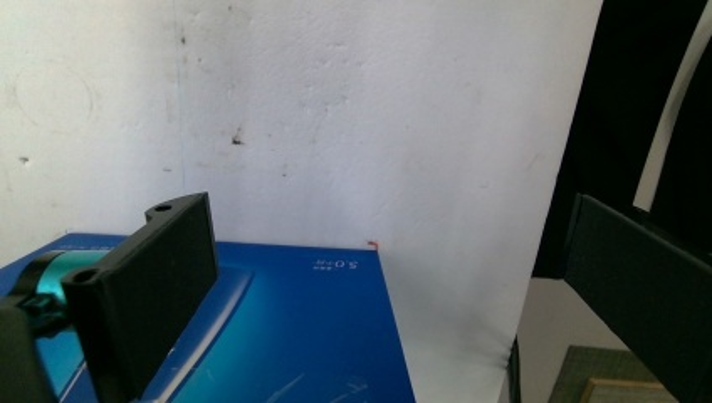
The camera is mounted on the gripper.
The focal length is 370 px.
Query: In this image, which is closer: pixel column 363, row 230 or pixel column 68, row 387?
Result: pixel column 68, row 387
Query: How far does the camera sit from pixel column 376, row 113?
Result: ~10.7 inches
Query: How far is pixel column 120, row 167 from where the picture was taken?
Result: ~10.7 inches
